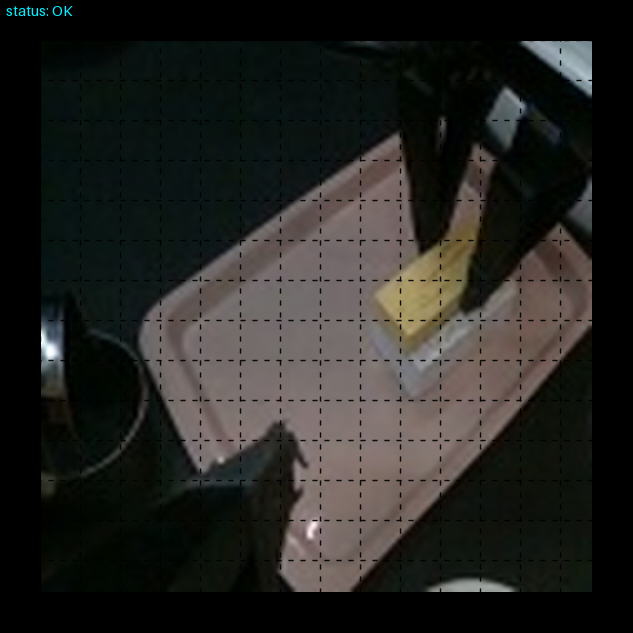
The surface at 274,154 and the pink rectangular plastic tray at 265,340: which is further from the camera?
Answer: the surface at 274,154
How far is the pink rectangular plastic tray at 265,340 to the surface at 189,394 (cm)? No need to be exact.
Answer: about 5 centimeters
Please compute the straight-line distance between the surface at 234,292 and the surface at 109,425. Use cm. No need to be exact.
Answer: about 9 centimeters
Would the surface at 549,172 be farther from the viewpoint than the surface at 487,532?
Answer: no
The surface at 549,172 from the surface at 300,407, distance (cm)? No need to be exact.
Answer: about 17 centimeters
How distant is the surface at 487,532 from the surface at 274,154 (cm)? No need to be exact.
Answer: about 25 centimeters
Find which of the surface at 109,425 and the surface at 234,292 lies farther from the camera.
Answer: the surface at 234,292
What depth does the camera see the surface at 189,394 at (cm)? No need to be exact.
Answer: about 39 centimeters
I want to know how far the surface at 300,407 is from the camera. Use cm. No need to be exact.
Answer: about 39 centimeters
